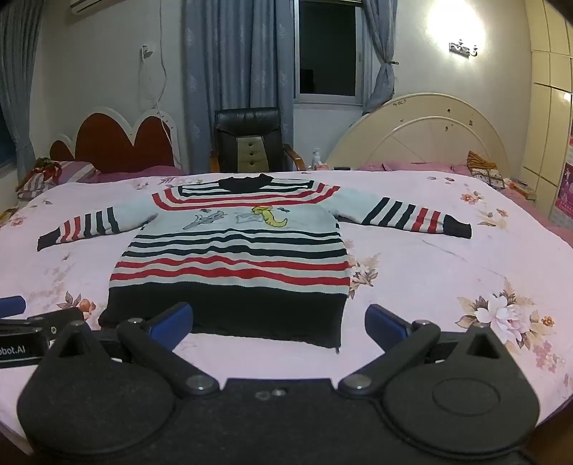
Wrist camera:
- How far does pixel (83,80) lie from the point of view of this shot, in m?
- About 1.452 m from the camera.
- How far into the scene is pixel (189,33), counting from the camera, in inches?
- It's about 53.2 in away.
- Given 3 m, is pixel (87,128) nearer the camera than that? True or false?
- True
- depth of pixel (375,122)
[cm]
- Close to 179.5 cm.
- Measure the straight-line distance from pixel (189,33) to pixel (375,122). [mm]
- Approximately 1531 mm.
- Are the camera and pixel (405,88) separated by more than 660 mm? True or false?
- True
